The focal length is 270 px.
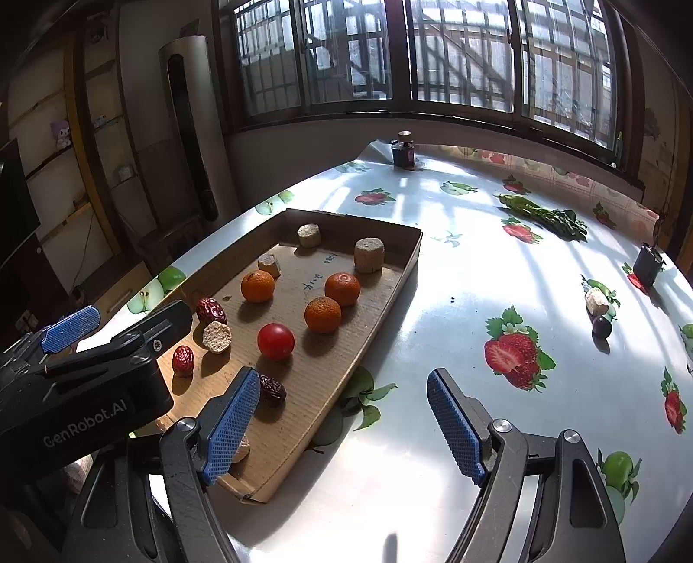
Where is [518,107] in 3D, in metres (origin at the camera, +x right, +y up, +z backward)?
(0.854, 0.930, -0.820)

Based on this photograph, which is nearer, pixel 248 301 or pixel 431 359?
pixel 431 359

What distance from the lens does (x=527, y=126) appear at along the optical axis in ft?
2.775

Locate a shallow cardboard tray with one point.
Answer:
[390,281]

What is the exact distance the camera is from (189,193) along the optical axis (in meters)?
1.642

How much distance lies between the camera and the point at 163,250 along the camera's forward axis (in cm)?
122.7

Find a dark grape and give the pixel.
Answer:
(601, 326)

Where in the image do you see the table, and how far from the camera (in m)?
(455, 268), 0.287 m

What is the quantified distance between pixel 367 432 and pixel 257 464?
0.079 metres

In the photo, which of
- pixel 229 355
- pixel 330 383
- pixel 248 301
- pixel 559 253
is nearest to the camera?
pixel 330 383

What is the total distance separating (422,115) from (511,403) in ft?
4.346

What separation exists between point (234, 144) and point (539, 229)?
2034 mm

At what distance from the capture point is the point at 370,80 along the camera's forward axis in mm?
1125

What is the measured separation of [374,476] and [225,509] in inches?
4.09

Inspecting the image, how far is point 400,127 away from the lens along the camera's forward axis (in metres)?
1.110

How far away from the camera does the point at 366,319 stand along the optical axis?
24.0 centimetres

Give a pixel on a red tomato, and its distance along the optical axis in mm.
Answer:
[276,341], 197 mm

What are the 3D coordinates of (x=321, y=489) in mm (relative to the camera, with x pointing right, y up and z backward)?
(-13, -121, -137)

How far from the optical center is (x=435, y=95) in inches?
40.76

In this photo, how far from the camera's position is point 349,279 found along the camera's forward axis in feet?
0.801

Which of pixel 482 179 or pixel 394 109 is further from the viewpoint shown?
pixel 394 109
